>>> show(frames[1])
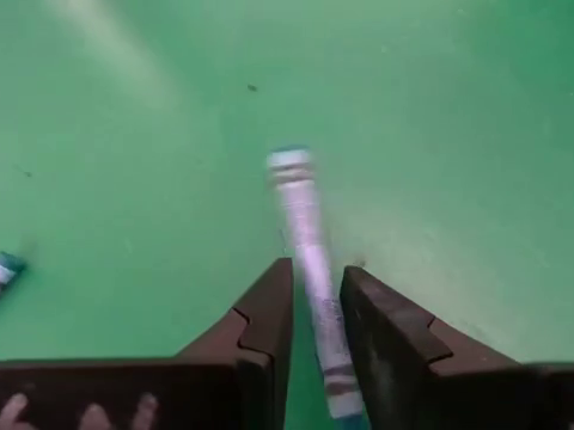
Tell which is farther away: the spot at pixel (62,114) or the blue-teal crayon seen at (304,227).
The spot at pixel (62,114)
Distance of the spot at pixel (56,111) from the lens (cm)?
14.3 centimeters
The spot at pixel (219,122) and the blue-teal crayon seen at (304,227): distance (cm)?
4.7 centimeters
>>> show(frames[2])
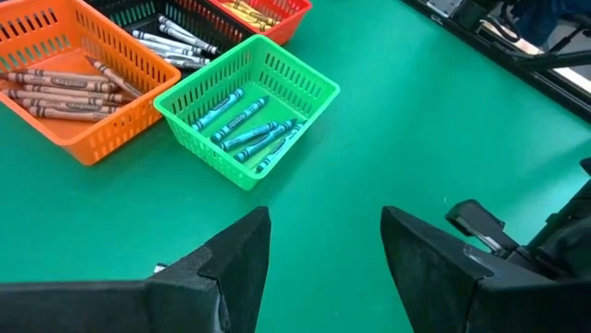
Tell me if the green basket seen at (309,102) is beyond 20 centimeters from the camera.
Yes
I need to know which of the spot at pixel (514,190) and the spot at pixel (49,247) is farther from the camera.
The spot at pixel (514,190)
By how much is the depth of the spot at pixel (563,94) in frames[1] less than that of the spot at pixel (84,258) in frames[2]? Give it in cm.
10.8 centimeters
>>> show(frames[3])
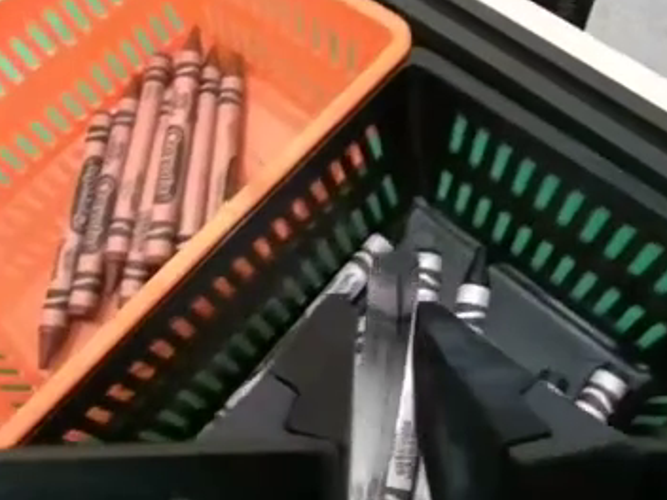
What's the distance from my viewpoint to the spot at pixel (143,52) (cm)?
22.2 centimeters
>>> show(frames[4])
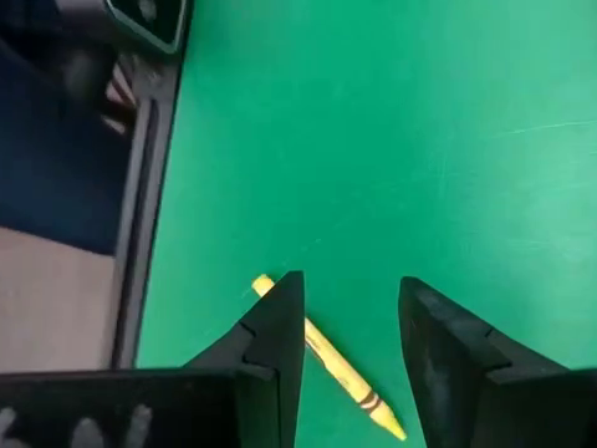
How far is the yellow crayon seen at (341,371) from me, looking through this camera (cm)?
17.1 centimeters
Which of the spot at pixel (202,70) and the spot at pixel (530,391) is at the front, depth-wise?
The spot at pixel (530,391)
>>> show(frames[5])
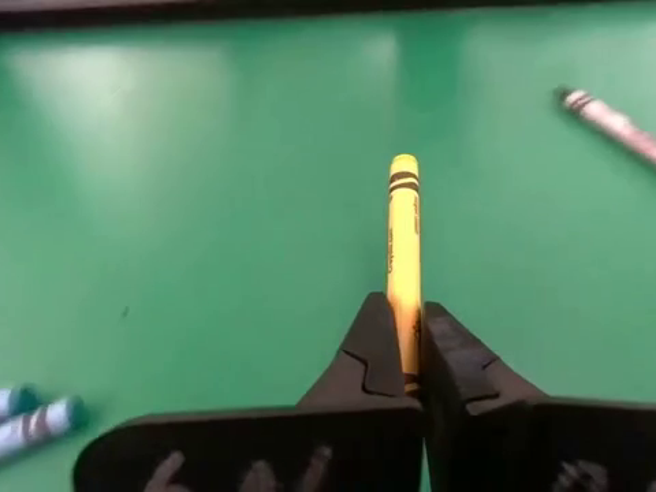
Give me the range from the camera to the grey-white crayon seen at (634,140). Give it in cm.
18.8 centimeters
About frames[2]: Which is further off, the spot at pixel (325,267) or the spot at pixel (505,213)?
The spot at pixel (505,213)
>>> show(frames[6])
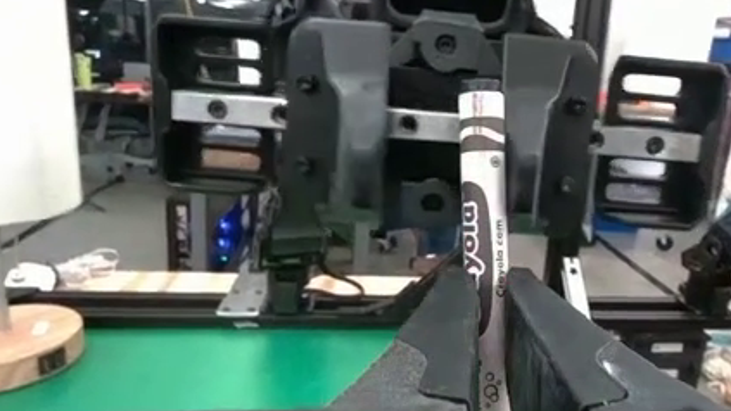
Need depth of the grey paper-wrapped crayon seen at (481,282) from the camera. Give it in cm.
9.9 centimeters
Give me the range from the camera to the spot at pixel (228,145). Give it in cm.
21.7 centimeters
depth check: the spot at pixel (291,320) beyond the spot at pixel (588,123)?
Yes
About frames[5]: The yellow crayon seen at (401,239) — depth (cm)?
11.5 centimeters
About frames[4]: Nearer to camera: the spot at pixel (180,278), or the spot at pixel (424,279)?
The spot at pixel (424,279)
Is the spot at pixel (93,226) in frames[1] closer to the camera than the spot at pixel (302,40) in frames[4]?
Yes
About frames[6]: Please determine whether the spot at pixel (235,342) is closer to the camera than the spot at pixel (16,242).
Yes
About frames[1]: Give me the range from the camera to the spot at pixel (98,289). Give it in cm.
11.7 centimeters
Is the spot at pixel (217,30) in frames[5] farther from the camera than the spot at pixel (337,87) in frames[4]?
Yes
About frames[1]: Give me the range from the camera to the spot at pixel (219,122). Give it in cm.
13.0 centimeters
